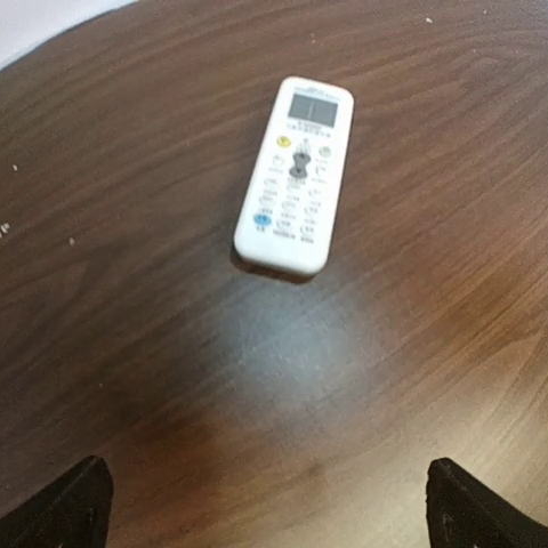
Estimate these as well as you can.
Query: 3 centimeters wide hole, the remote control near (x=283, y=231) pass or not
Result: no
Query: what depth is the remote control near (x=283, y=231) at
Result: approx. 19.8 centimeters
